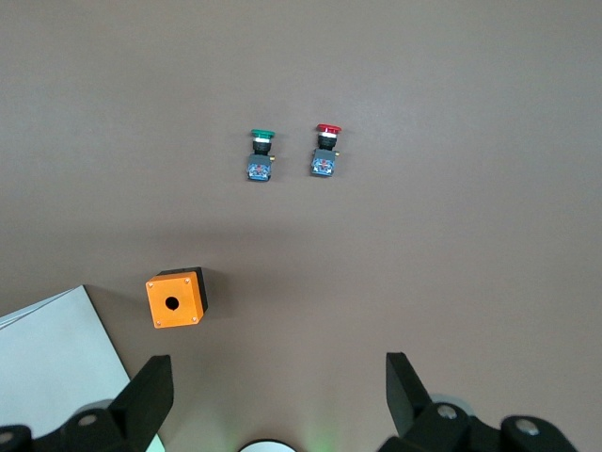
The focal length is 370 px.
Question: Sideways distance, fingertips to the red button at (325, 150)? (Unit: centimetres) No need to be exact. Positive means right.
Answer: 5

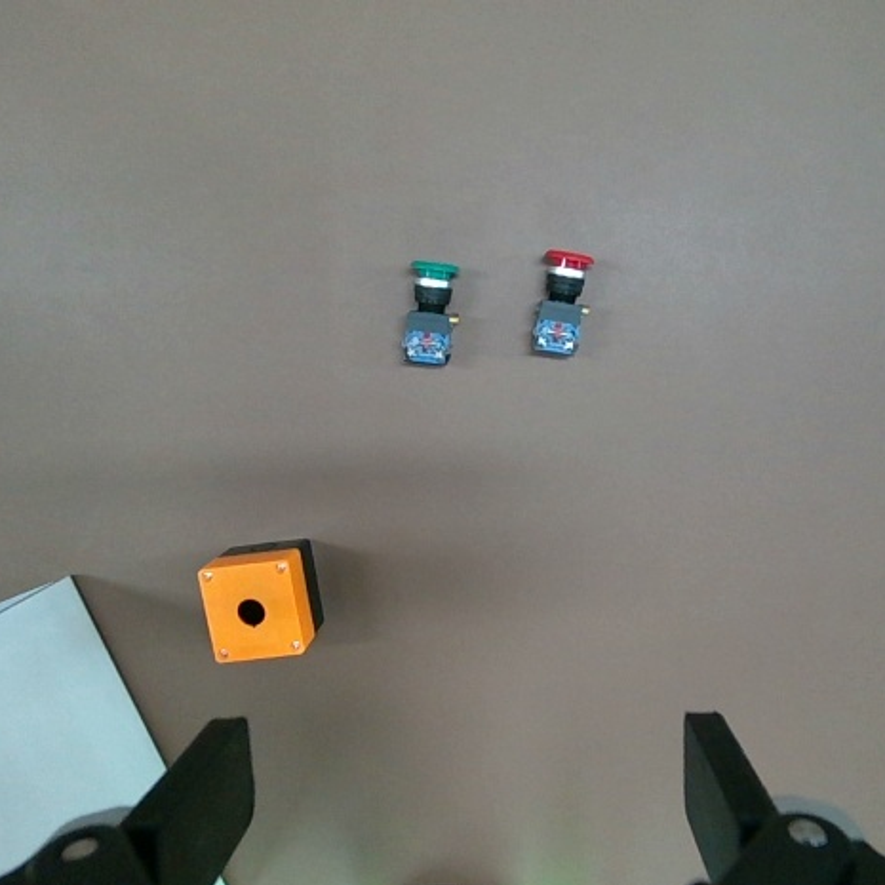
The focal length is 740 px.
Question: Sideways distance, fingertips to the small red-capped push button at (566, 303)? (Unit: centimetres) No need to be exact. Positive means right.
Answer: 5

